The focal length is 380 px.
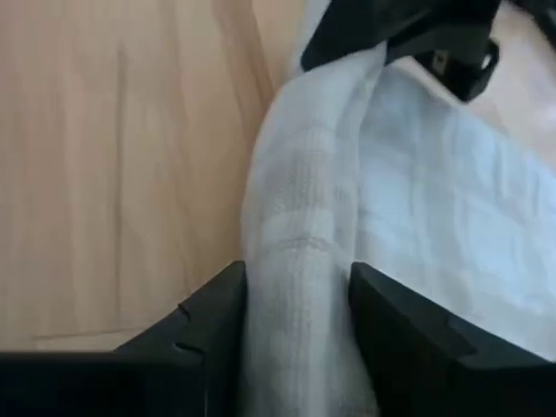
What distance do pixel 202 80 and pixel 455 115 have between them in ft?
0.507

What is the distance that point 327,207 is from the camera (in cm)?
11.2

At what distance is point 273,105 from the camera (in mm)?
148

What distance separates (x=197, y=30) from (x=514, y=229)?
0.654ft

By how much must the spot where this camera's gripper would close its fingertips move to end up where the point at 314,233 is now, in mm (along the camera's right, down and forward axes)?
(3, -12, -5)

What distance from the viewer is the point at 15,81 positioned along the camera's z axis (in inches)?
4.84

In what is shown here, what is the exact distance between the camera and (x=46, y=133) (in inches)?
4.72

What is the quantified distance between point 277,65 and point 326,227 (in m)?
0.124

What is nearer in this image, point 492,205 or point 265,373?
point 265,373

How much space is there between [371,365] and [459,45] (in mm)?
157

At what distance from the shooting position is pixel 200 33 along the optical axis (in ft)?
0.598

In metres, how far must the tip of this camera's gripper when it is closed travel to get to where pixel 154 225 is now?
0.052

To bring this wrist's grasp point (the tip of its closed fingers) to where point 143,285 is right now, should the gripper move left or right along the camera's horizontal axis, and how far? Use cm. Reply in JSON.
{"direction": "left", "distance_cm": 4.8}

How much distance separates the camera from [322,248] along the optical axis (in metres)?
0.103

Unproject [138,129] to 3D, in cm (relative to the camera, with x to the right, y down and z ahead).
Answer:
(-5.2, -2.9, 13.8)

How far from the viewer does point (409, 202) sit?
0.587 ft

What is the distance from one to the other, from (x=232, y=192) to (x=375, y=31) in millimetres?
85

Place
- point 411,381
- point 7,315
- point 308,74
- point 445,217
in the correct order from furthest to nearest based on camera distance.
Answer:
point 445,217, point 308,74, point 7,315, point 411,381

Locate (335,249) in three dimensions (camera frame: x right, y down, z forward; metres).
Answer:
(0.016, 0.012, 0.106)

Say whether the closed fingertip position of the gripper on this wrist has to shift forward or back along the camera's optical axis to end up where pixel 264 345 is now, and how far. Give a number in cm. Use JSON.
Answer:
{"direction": "back", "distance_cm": 2.1}

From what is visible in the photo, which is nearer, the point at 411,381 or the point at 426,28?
the point at 411,381

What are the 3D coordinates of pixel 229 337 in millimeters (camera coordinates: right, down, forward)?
(-10, 26, 76)

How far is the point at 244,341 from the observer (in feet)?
0.304

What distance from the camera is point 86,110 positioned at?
0.131 m

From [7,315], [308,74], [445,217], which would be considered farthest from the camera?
[445,217]

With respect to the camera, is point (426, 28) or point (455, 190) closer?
point (426, 28)

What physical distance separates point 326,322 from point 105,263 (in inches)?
2.64
